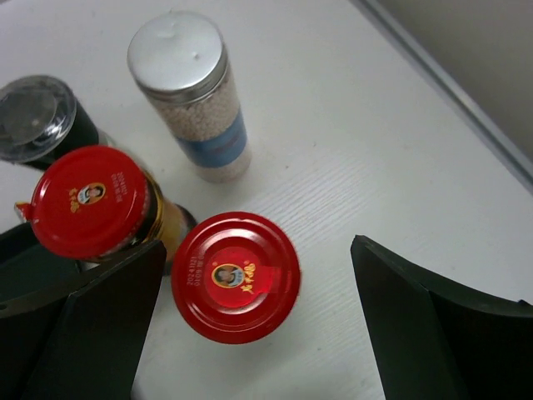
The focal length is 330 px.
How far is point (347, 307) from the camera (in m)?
0.282
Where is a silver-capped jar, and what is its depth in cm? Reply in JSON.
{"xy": [178, 62], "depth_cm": 18.6}
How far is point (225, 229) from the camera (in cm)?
16.8
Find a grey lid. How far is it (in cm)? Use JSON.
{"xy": [37, 104], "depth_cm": 20.4}
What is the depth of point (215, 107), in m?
0.208
